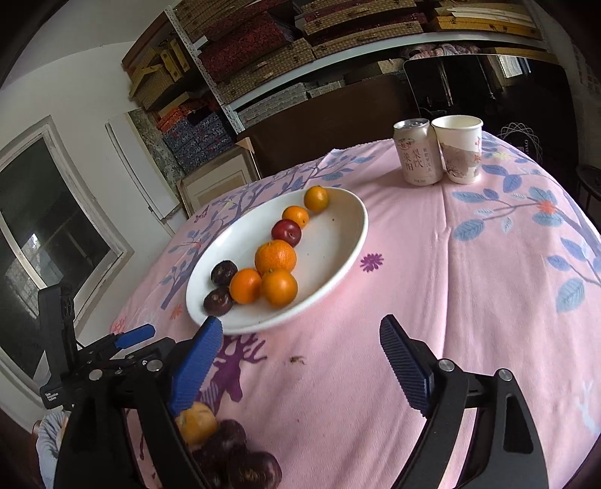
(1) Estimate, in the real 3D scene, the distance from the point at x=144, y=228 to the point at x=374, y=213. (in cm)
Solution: Roughly 145.6 centimeters.
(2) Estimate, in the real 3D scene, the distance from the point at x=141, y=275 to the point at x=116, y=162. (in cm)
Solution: Roughly 75.1 centimeters.
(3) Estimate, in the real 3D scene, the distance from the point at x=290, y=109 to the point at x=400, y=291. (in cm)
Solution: Roughly 110.0 centimeters.
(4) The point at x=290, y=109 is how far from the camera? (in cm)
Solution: About 97.7 centimeters from the camera.
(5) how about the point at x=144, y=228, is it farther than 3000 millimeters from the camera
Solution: No.
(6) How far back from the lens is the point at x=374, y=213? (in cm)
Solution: 29.4 centimeters.
